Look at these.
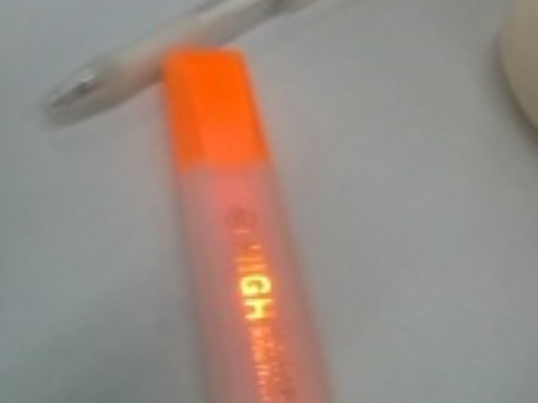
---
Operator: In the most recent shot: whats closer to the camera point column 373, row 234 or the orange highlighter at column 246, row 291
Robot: Looks like the orange highlighter at column 246, row 291.
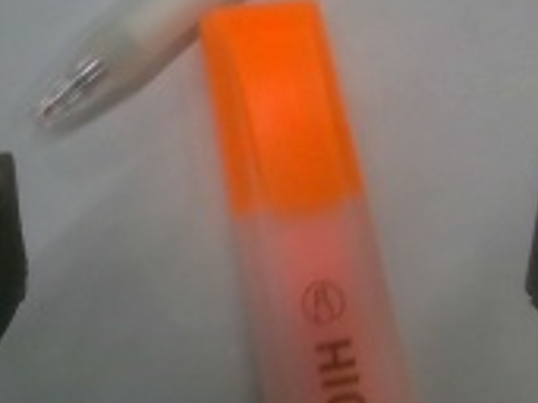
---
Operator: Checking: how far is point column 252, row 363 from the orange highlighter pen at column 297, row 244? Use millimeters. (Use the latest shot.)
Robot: 25 mm or so.
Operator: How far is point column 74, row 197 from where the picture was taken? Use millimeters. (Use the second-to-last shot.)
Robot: I'd estimate 172 mm.
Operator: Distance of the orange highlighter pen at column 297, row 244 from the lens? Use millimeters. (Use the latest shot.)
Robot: The camera is 119 mm from the orange highlighter pen at column 297, row 244.
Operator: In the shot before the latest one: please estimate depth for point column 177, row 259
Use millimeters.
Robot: Roughly 170 mm.
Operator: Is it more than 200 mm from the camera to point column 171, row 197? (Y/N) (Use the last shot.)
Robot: N.
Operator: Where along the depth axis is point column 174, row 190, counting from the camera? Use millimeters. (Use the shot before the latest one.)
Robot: Looks like 180 mm.
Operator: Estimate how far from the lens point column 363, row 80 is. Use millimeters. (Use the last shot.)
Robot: 140 mm from the camera.
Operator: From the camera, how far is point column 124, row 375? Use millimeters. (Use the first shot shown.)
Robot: Point column 124, row 375 sits about 153 mm away.
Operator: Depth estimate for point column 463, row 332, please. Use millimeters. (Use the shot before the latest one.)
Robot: Point column 463, row 332 sits about 180 mm away.
